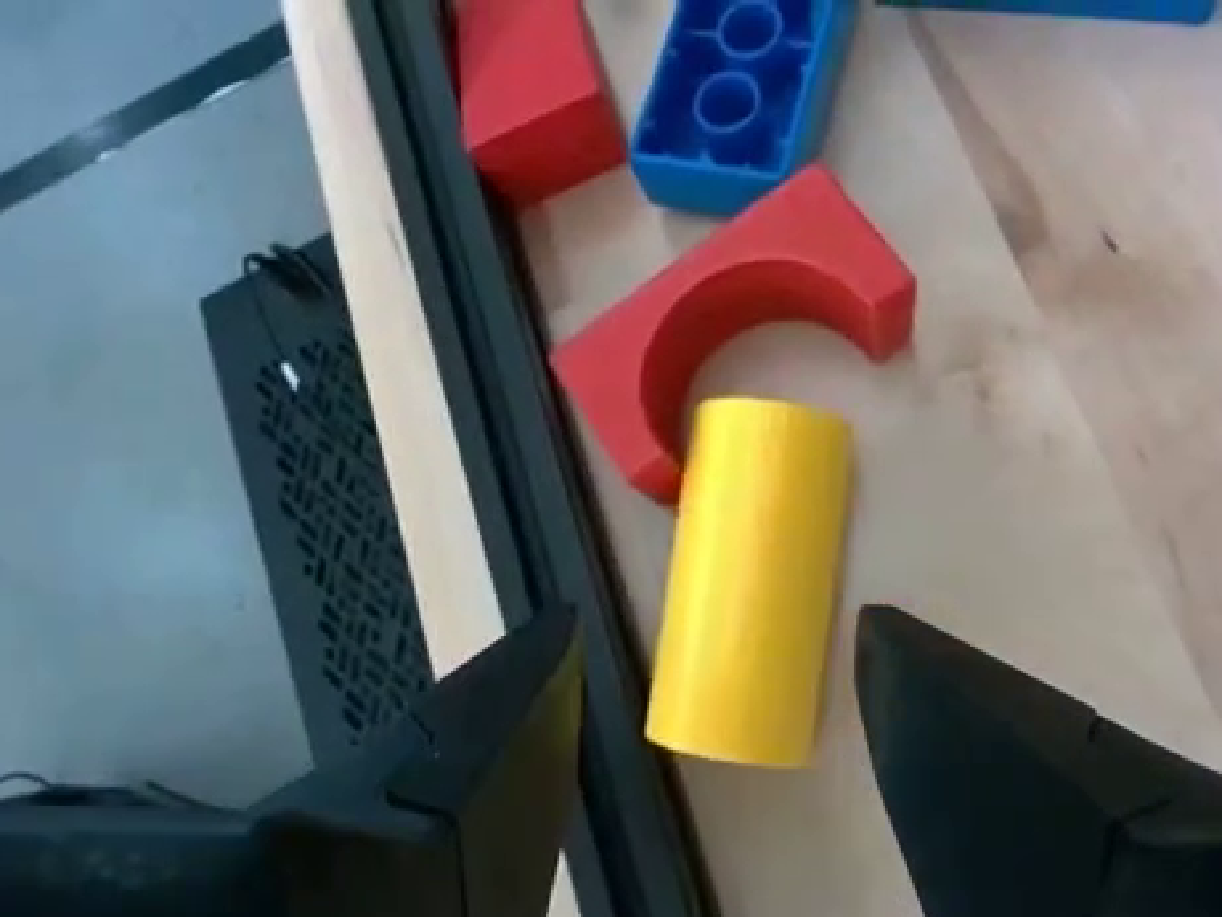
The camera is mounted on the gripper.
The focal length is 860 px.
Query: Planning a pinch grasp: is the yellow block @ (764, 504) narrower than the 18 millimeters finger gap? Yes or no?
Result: No.
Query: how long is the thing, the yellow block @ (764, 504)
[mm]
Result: 59 millimeters.
